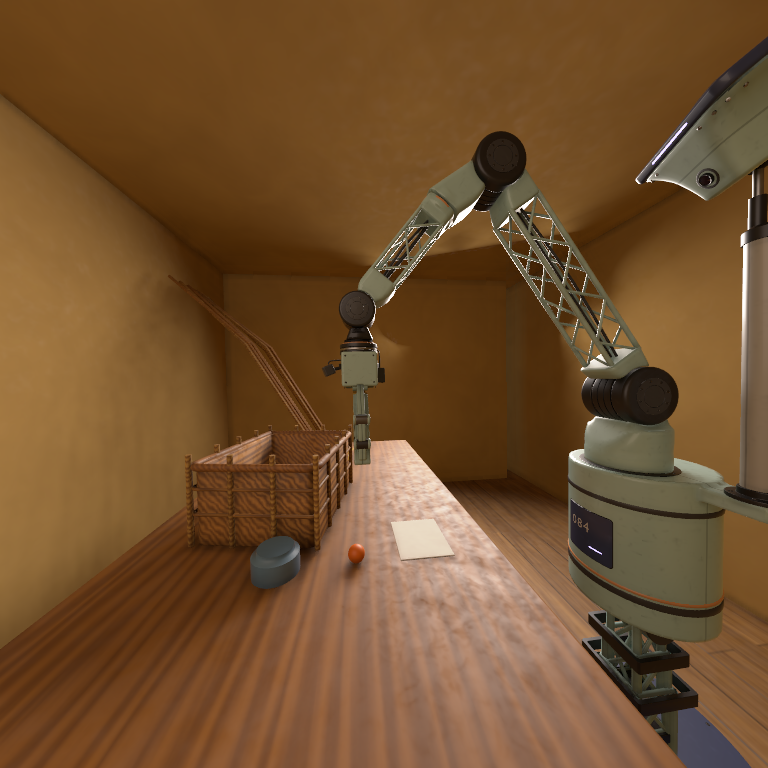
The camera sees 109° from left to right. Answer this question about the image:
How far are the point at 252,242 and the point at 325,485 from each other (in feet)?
7.234

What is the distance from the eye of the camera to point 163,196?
1642mm

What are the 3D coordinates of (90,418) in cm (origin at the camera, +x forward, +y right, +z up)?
(138.0, -148.7, -17.5)

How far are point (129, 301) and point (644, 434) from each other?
2435 millimetres

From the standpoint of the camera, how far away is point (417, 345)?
122.60 inches

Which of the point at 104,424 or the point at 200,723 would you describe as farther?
the point at 104,424

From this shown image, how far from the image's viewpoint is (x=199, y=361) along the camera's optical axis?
2.380 meters

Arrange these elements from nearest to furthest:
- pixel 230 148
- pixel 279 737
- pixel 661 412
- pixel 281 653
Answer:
pixel 279 737 → pixel 281 653 → pixel 661 412 → pixel 230 148

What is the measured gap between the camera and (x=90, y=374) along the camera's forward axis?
54.51 inches

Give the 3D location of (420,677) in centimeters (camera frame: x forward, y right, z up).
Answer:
(41.5, 5.6, -44.8)

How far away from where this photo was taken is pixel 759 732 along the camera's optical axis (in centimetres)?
93.3

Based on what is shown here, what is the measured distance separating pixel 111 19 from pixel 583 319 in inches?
64.47

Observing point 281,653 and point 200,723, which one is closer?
point 200,723

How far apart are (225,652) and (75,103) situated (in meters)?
1.946

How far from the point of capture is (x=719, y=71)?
101.0 cm

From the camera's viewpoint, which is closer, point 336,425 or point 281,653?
point 281,653

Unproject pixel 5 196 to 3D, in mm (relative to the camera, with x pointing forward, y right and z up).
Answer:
(1056, -1467, 726)

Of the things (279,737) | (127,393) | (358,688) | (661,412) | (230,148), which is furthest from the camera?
(127,393)

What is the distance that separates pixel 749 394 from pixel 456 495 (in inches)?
101.83

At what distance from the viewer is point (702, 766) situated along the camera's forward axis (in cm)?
67.6

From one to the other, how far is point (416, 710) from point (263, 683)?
229 millimetres

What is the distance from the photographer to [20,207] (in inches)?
43.43

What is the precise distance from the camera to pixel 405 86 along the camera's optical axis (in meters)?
1.043
